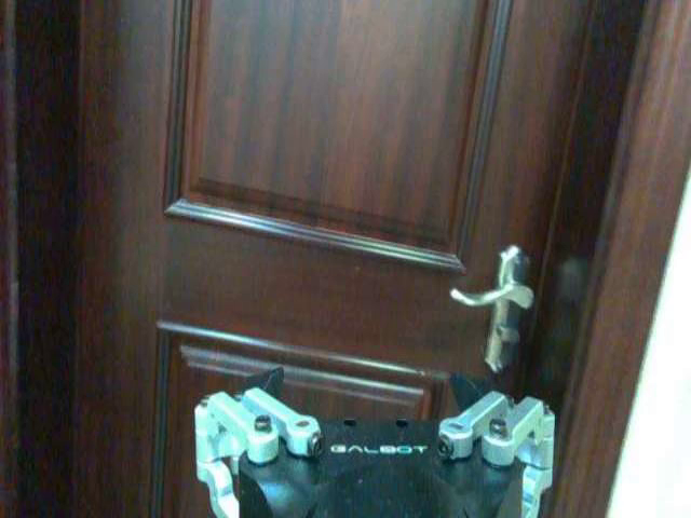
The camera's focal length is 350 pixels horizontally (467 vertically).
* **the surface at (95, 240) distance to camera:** 47 centimetres
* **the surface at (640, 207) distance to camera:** 39 centimetres
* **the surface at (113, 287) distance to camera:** 48 centimetres
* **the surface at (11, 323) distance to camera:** 39 centimetres
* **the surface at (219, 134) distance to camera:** 47 centimetres
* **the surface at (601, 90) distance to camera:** 43 centimetres
